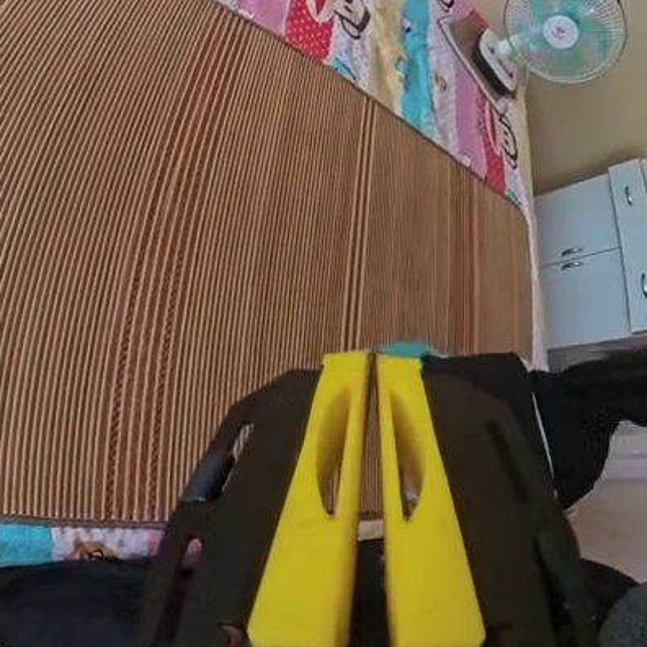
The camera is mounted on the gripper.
Q: Distance from camera: which is greater, the spot at (268, 177) or the spot at (494, 169)? Answer in a sentence.
A: The spot at (494, 169) is more distant.
Q: Distance from camera: which is greater, the spot at (330, 36) or the spot at (610, 290)? Answer in a sentence.
A: The spot at (610, 290) is more distant.
Q: Distance from camera: which is greater, the spot at (410, 280) or the spot at (618, 84)? Answer in a sentence.
A: The spot at (618, 84) is more distant.
Q: Can you measure the spot at (268, 177) to the spot at (610, 290)? Tell me briefly.
A: Roughly 1.80 m.
Q: How distant is the spot at (410, 280) from the spot at (606, 164)? Tell me briefly.
A: About 1.88 m apart.
Q: Estimate the camera's range to the spot at (606, 164). Tell me briefly.
A: 2.00 m, roughly.
Q: Determine the distance from the spot at (618, 84) to the spot at (494, 169). Tell me briefly.
A: Roughly 1.03 m in a straight line.
